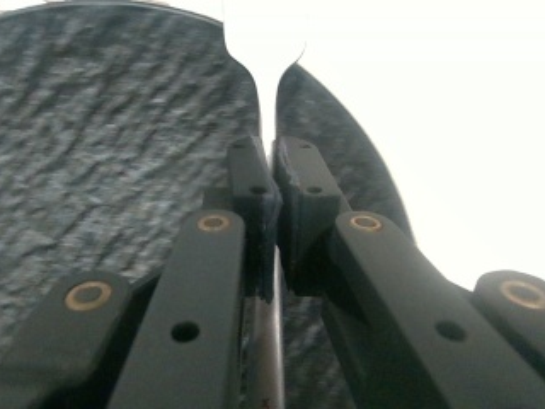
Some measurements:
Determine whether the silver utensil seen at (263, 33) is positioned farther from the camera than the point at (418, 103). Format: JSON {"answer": false}
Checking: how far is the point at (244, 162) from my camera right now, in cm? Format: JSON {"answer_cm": 10}
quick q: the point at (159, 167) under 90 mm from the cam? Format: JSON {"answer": false}
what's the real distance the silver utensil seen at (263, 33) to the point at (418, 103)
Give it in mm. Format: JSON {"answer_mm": 78}
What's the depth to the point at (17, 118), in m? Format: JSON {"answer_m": 0.12}
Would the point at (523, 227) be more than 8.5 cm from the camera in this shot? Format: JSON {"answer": true}
